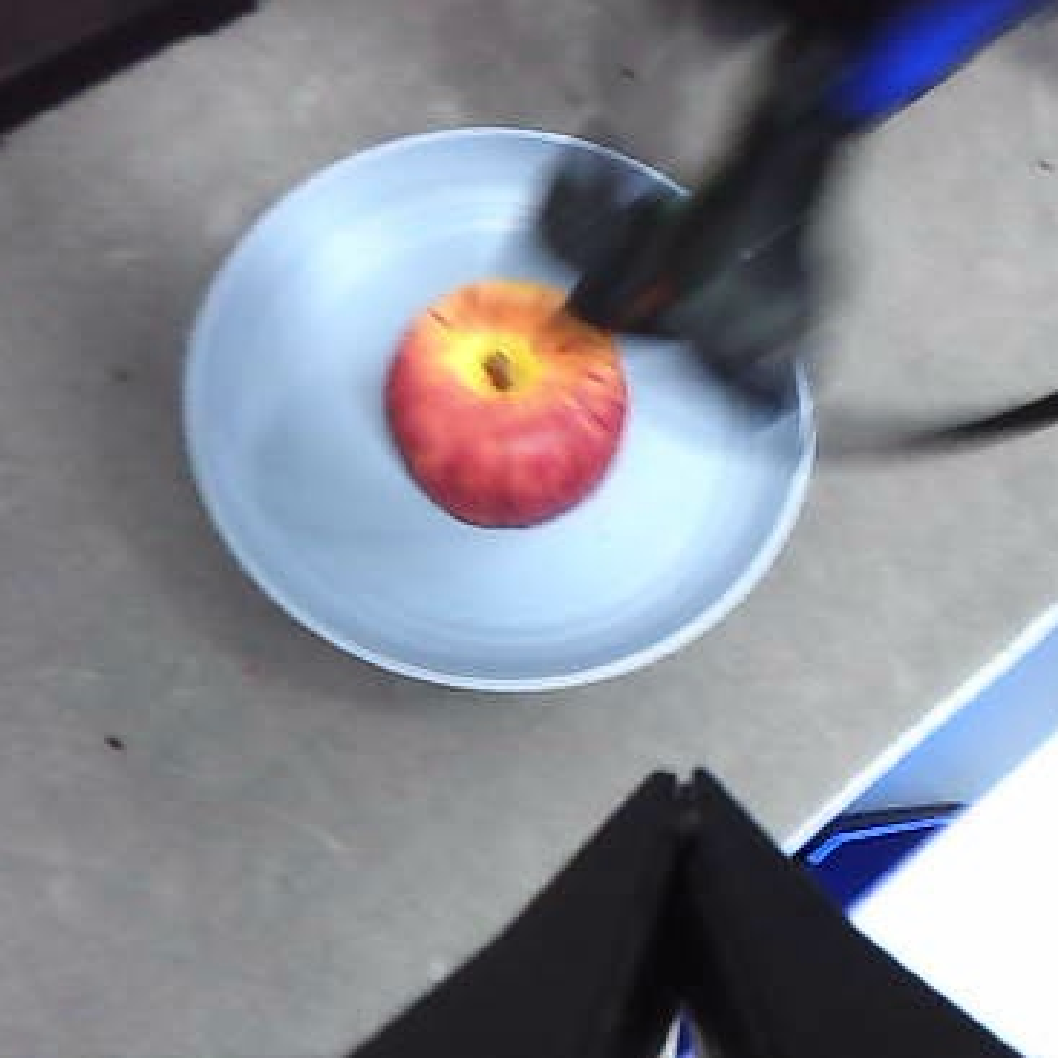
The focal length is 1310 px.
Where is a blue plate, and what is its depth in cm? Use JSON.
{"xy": [578, 598], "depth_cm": 42.3}
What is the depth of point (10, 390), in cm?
42.7
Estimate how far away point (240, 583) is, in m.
0.416
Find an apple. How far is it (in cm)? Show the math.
Location: (505, 390)
Opposite edges: (420, 317), (592, 488)
Apparent size = √((592 − 420)² + (488 − 317)²) = 243 px
Real size ≈ 7.5 cm
Depth = focal length × real size ÷ apparent size = 1310 × 7.5 ÷ 243 = 40.4 cm
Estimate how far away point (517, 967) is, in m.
0.091
